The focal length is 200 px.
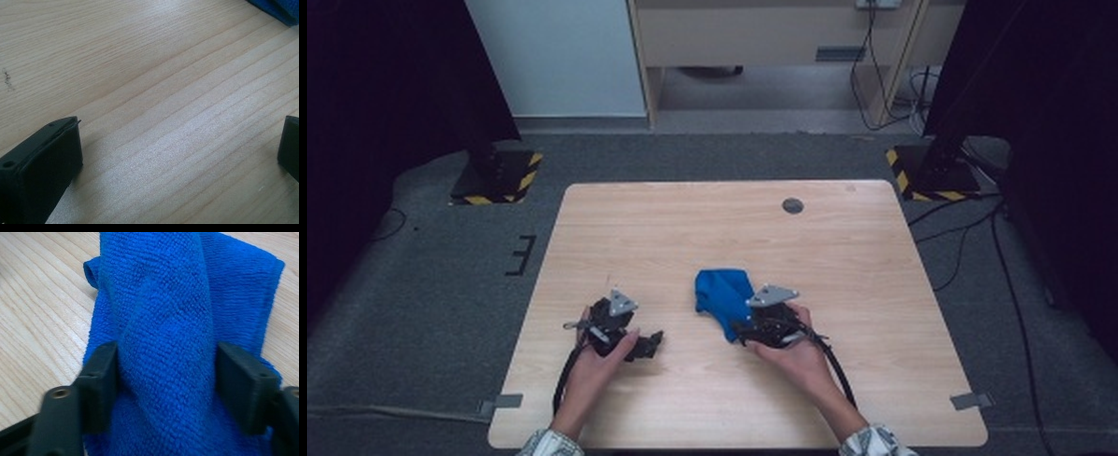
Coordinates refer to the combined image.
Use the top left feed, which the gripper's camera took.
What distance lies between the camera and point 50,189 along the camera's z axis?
0.067 metres

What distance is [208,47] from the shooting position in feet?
0.410

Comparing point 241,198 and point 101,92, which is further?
point 101,92

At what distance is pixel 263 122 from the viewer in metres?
0.102

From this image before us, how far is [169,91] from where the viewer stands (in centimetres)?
11.2

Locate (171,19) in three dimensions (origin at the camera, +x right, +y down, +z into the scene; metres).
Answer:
(0.015, -0.063, 0.137)

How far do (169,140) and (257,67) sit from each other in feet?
0.228

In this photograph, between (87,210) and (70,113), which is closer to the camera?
(87,210)

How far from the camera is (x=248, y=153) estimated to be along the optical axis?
0.311 feet

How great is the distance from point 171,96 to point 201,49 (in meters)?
0.040

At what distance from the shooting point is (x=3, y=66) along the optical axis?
0.124m

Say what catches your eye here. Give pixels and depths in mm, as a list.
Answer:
- cloth (287,11): 127 mm

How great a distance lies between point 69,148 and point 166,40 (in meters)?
0.089

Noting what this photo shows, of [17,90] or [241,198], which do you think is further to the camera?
[17,90]

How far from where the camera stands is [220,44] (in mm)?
126

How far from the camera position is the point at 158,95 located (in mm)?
111

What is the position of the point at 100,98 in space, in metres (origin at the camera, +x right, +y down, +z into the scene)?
(-0.027, -0.007, 0.112)
